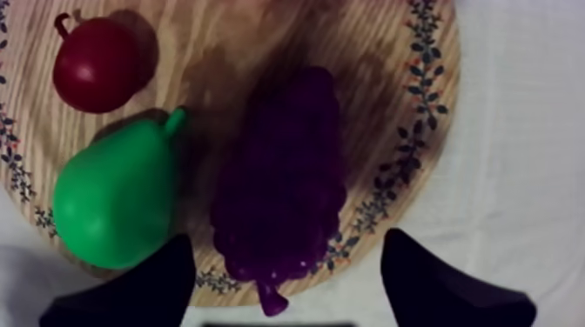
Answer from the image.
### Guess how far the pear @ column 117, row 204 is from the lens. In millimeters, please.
Around 132 millimeters.

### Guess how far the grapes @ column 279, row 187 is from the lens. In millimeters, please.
Around 148 millimeters.

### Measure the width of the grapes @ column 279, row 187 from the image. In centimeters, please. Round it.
Approximately 6 centimeters.

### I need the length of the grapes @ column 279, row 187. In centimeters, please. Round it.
That's around 10 centimeters.

